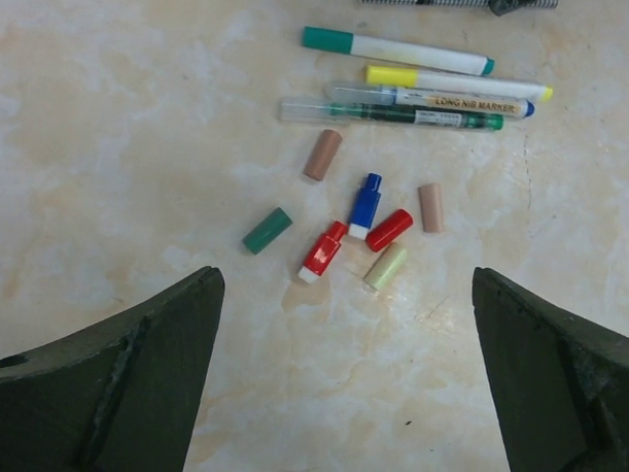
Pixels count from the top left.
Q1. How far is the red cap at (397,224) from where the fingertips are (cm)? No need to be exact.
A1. 13 centimetres

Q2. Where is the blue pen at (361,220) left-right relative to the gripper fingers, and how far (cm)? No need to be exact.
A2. 1 centimetre to the right

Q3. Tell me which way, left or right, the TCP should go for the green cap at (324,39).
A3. left

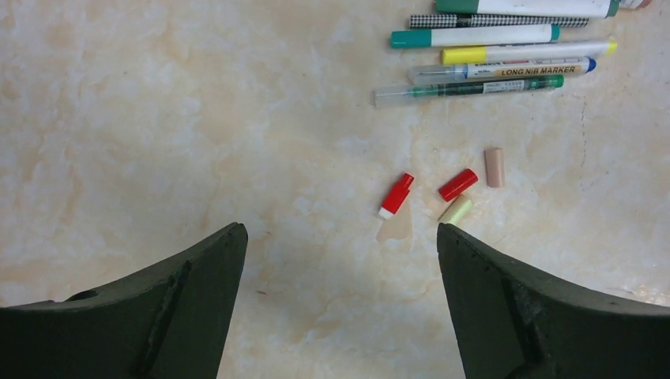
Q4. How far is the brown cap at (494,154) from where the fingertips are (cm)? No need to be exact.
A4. 17 centimetres

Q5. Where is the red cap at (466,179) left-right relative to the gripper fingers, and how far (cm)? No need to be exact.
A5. 10 centimetres to the right

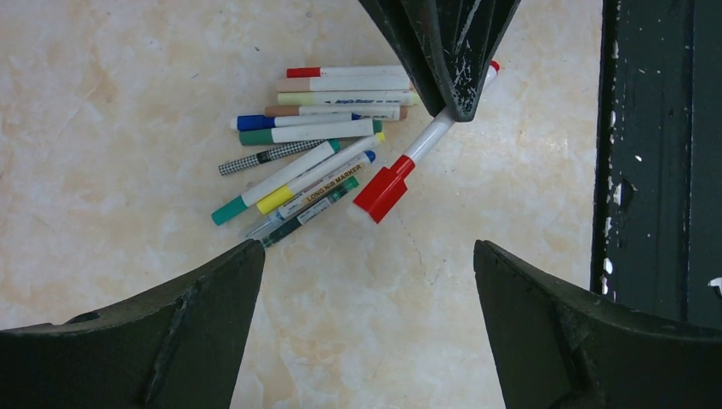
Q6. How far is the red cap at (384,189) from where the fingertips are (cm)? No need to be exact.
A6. 3 centimetres

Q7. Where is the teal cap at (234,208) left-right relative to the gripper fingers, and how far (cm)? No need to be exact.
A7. 11 centimetres to the left

